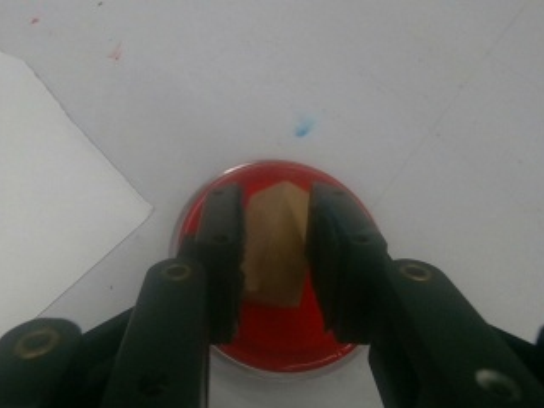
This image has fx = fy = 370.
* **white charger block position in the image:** Can't see any white charger block
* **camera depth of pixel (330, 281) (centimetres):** 8.3
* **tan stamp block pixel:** (274, 247)
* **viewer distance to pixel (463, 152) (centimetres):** 18.6
